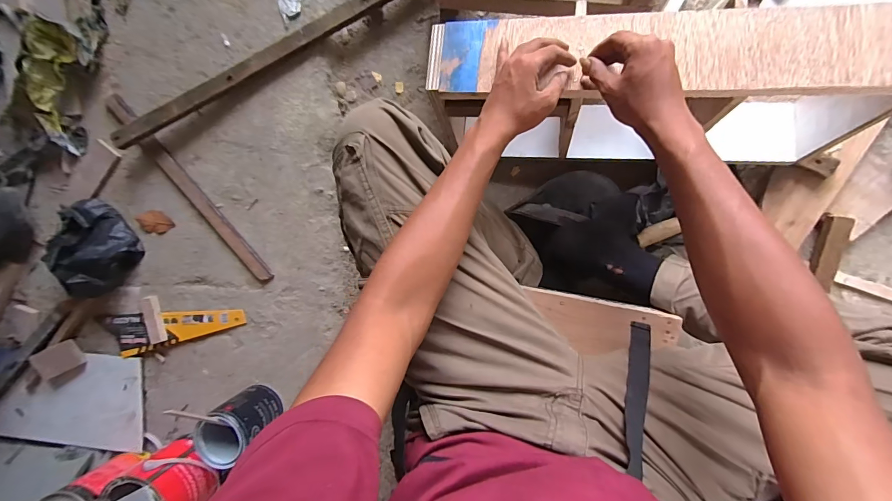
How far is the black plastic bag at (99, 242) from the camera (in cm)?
79.2
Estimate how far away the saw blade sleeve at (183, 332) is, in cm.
82.9
